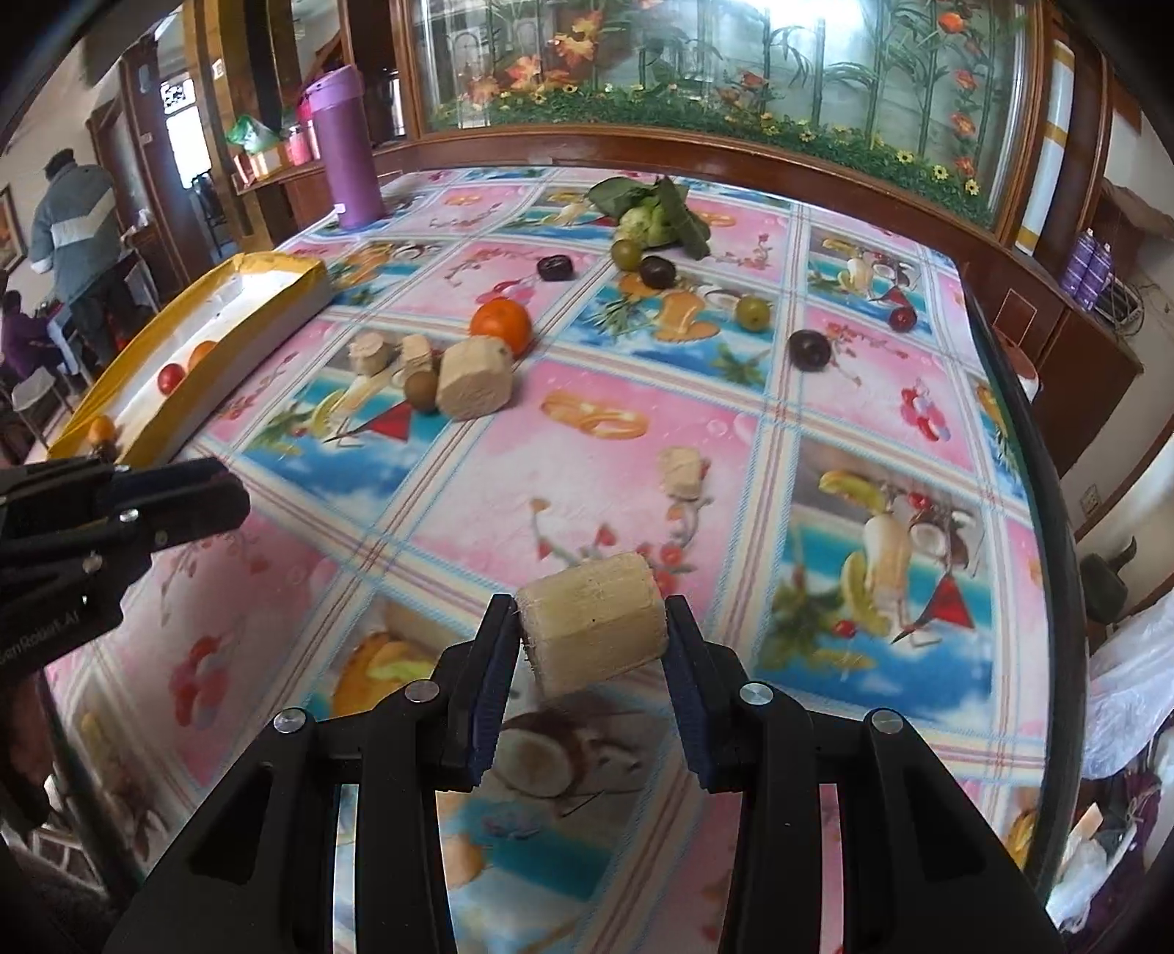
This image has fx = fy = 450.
1. To reach where the tall purple bottle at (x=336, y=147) sits, must the beige block at (x=593, y=621) move closer to the camera or farther from the camera?
Farther.
2. With respect to the image's vertical axis, is the tall purple bottle displaced down or up from the beige block at (x=593, y=621)?
Up.
3. In terms of the image's left and right, which way does the beige block at (x=593, y=621) go to reach the tall purple bottle?
Left.
4. Quick check: is the beige block at (x=593, y=621) less than 7.9cm wide?
Yes.
